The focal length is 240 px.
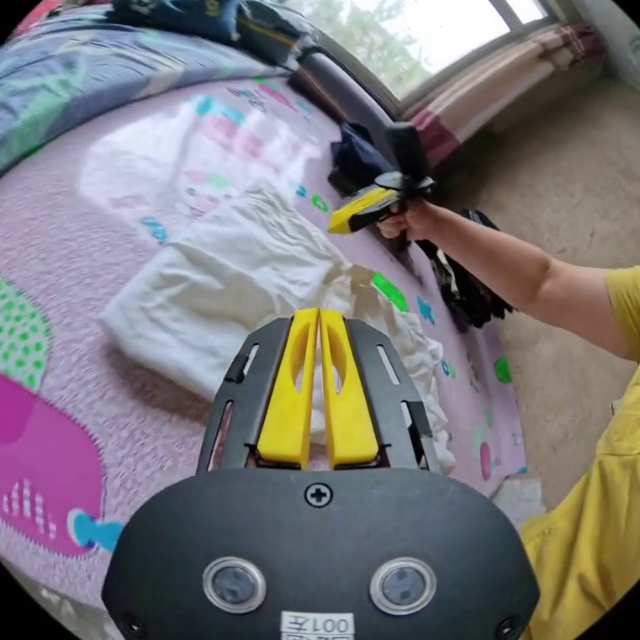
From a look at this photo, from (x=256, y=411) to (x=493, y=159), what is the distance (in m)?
1.664

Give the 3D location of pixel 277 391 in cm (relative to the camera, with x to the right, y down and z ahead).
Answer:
(-1.5, 2.5, 8.0)

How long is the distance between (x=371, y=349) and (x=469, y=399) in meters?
0.589

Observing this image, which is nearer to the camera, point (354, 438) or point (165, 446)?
point (354, 438)

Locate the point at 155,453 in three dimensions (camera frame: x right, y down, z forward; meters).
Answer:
(-0.103, 0.082, 0.112)

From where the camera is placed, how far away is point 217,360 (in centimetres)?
15.7

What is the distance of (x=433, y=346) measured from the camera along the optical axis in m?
0.383

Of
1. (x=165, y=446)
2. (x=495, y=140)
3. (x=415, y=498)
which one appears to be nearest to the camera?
(x=415, y=498)

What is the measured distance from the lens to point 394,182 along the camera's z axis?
27.1 cm

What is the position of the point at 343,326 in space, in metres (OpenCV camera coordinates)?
(0.011, 0.003, 0.111)

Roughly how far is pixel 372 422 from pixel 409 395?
0.018 metres

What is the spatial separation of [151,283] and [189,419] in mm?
94

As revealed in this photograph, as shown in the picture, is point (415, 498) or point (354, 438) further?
point (354, 438)

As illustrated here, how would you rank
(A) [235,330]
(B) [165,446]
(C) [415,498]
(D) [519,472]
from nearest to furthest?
1. (C) [415,498]
2. (B) [165,446]
3. (A) [235,330]
4. (D) [519,472]

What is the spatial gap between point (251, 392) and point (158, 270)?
0.409 ft

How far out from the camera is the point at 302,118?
543mm

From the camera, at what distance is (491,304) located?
0.628 metres

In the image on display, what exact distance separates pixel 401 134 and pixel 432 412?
364 millimetres

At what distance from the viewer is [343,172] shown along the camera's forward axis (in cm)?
43.6

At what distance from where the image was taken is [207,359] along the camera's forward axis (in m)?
0.152

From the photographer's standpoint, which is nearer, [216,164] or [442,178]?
[216,164]

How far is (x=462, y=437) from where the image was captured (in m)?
0.402

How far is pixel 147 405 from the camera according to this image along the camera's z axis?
0.399ft
